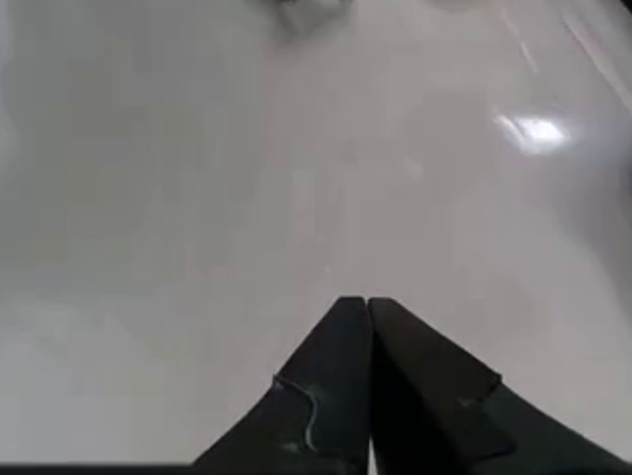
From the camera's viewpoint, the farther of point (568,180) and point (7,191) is point (568,180).
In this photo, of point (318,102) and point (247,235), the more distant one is point (318,102).
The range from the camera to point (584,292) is 28.4 cm.
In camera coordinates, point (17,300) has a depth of 21.9 cm.
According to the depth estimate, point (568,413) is 25.0 cm from the camera.
